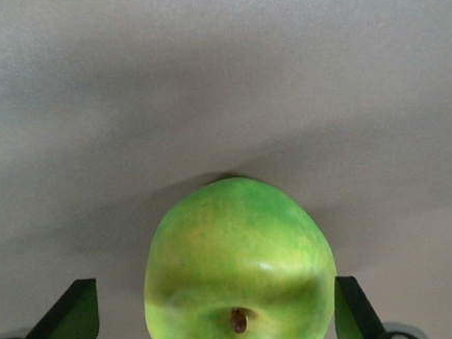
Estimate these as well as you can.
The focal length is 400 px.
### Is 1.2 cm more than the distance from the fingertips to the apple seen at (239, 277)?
No.

